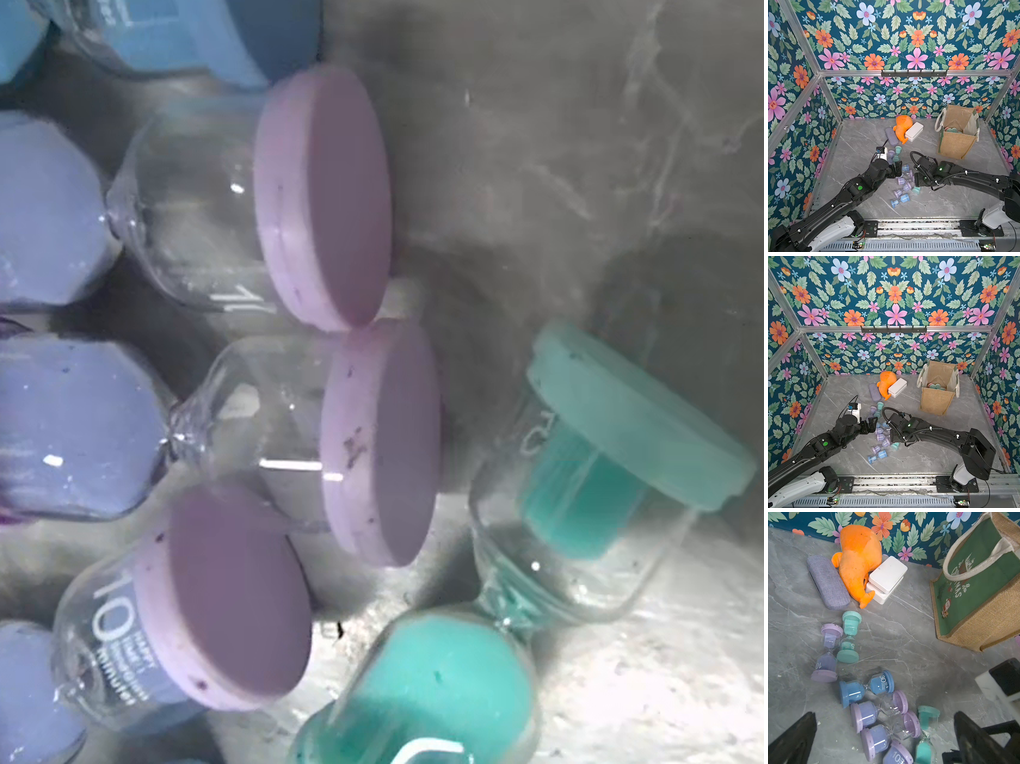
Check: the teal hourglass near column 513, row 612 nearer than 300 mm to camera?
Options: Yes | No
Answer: Yes
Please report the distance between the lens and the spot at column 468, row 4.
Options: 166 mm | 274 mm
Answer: 166 mm
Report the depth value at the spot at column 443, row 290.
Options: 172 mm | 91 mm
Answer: 172 mm
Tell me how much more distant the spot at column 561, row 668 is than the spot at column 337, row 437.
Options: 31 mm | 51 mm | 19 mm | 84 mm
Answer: 31 mm
